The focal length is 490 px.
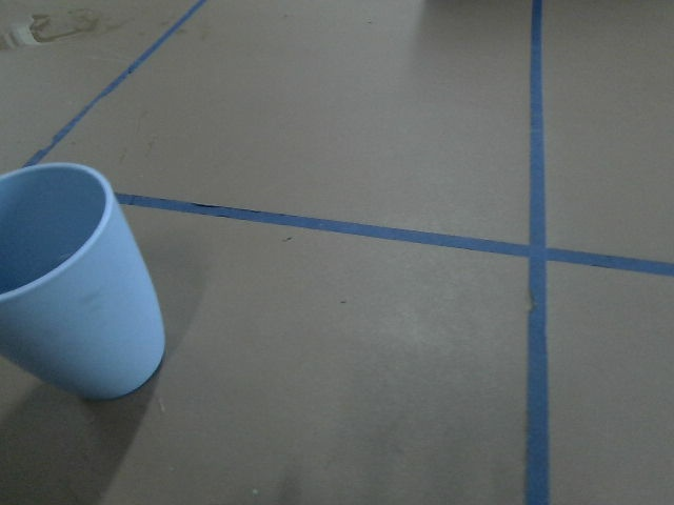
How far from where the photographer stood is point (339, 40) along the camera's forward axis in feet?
1.686

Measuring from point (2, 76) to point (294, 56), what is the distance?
0.315 metres

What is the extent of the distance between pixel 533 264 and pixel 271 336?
6.44 inches

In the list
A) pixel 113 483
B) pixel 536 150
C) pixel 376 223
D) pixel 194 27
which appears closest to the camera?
pixel 113 483

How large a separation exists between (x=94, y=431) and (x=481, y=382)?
0.652ft

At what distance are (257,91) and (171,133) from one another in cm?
9.1

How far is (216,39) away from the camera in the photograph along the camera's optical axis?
535mm

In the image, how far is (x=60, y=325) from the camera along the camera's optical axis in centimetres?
19.8

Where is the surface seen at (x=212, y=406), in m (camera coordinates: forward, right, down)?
(0.252, -0.065, 0.081)

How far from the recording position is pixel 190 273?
1.026 ft

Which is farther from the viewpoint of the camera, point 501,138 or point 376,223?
point 501,138

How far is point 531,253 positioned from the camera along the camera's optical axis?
0.304 meters

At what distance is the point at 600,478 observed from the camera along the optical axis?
216mm

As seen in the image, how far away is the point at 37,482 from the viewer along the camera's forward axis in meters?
0.231

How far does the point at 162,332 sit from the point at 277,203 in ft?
0.406

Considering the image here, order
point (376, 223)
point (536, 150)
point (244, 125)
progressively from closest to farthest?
point (376, 223), point (536, 150), point (244, 125)

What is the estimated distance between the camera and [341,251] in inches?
12.43

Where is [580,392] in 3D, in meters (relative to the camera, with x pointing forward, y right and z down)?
(0.242, 0.121, 0.071)

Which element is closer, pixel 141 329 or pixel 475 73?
pixel 141 329

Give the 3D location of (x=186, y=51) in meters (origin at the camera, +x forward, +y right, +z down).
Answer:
(0.523, -0.163, -0.215)

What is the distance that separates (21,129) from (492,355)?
0.446m

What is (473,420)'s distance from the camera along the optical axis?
23.7 centimetres
